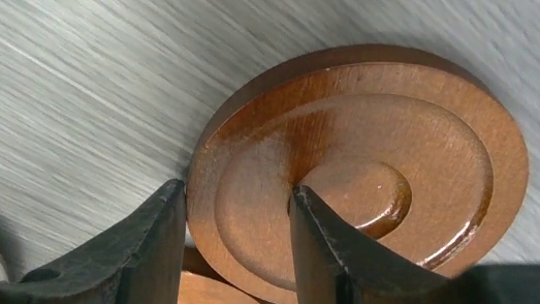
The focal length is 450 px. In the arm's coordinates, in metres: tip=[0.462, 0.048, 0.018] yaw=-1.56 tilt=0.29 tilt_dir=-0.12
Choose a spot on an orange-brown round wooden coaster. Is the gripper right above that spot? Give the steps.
Orange-brown round wooden coaster: at (369, 123)
Where the gripper would land: (237, 191)
Offset right in the picture ≈ 0.039 m
Offset up in the picture ≈ 0.029 m
Picture right, in the arm's axes = (cos(yaw), sin(yaw)) = (cos(-1.56), sin(-1.56)) = (0.011, -1.000)
Picture up, in the arm's axes = (-sin(yaw), cos(yaw)) = (1.000, 0.011)
Move = offset right × picture right + offset up × picture up = 0.039 × (0.011, -1.000) + 0.029 × (1.000, 0.011) = (0.029, -0.039) m
Goal = tip + move = (0.462, 0.048) + (0.029, -0.039) = (0.491, 0.009) m
Distance to move = √(0.029² + (-0.039)²) = 0.049 m
Lined up (within 0.02 m)? 0.049 ≥ 0.02, so no
